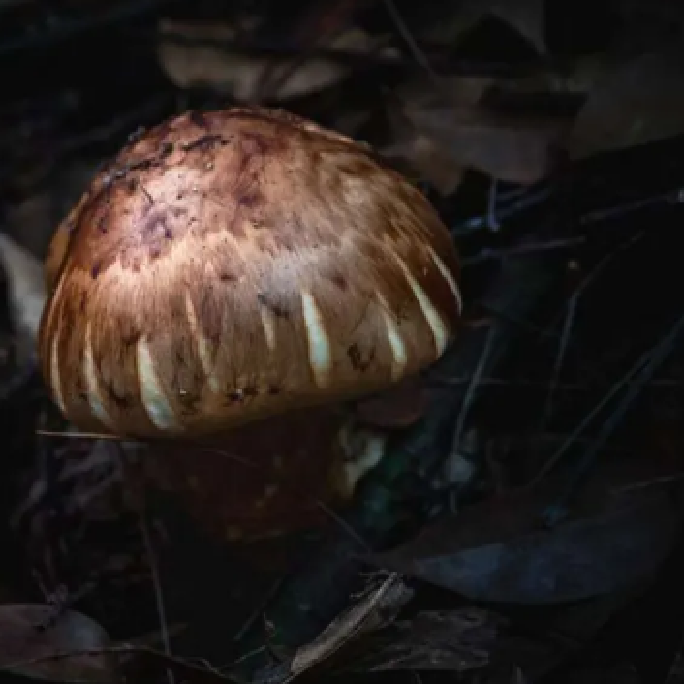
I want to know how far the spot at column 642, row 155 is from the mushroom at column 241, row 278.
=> 11.1 cm
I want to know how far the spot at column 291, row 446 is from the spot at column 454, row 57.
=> 11.0 cm
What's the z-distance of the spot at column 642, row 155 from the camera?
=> 34.6 cm
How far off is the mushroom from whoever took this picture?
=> 28.3 cm
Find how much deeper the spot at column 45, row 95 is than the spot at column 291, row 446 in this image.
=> 10.3 cm
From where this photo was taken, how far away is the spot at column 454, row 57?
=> 38.2 cm
